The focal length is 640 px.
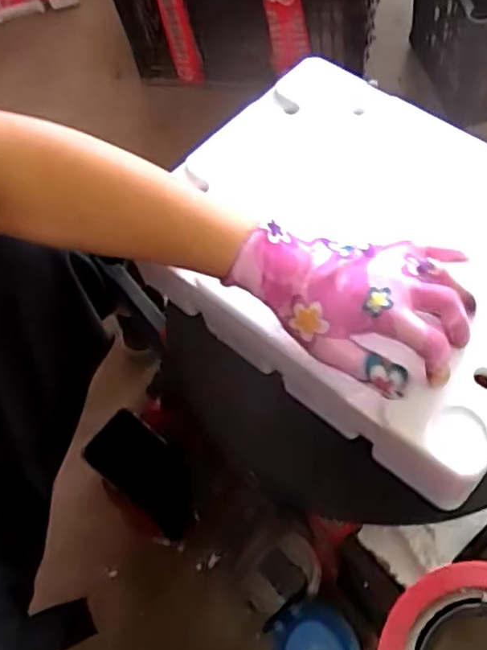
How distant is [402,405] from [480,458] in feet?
0.201

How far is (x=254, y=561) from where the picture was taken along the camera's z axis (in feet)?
2.078

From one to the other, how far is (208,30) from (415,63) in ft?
1.420

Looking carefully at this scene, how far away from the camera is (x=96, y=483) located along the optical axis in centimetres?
82.4

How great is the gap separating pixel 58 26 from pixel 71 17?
0.174 feet

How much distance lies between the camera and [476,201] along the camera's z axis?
514 millimetres

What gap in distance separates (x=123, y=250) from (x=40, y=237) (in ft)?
0.166

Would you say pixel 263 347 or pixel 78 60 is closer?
pixel 263 347

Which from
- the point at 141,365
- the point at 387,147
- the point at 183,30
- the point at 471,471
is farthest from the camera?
the point at 183,30

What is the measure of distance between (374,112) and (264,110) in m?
0.101

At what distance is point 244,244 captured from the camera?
41.2 centimetres

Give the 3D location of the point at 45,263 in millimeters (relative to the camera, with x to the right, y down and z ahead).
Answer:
(-168, -54, 566)

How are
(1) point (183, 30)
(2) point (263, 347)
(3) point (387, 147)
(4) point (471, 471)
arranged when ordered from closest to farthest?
(4) point (471, 471) → (2) point (263, 347) → (3) point (387, 147) → (1) point (183, 30)

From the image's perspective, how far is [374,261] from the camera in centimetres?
42.4

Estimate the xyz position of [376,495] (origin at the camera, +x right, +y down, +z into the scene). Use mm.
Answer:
(104, 131, 491)

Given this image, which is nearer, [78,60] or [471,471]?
[471,471]

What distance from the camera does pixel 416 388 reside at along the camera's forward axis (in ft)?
1.420

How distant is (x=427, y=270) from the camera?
0.425 meters

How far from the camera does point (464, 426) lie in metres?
0.414

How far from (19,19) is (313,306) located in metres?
1.354

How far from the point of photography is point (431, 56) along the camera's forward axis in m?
1.238

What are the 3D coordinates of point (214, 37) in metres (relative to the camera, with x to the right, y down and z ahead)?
(-0.052, -0.553, 1.206)

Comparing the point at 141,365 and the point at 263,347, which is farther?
the point at 141,365
